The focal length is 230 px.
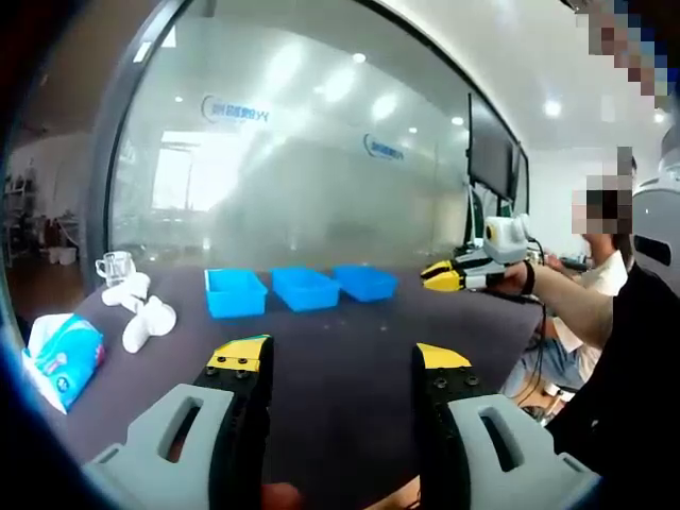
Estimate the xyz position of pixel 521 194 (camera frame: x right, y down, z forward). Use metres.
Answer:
(2.440, -0.711, 2.373)

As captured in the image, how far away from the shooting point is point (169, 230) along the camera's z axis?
0.530 m

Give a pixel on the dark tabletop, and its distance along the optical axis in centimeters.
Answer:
[351,361], 29.1 centimeters

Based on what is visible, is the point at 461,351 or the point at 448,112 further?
the point at 448,112

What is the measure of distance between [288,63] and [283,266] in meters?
0.769

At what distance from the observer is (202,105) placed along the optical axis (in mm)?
502

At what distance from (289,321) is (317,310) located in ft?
0.263

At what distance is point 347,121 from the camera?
2.642 ft

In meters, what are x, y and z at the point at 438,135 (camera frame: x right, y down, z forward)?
(0.546, -0.653, 1.136)

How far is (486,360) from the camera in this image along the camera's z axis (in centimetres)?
28.1

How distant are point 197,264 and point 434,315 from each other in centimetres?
69.4

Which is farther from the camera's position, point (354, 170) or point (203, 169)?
point (354, 170)

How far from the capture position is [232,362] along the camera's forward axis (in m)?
0.078

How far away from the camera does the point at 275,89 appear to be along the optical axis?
62.3cm

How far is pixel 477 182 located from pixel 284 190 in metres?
0.724

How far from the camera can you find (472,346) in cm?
33.0

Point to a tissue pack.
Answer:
[64,356]

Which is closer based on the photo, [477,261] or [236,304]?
[477,261]

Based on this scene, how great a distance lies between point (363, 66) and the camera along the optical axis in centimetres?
79.0

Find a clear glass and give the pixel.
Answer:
(115, 266)
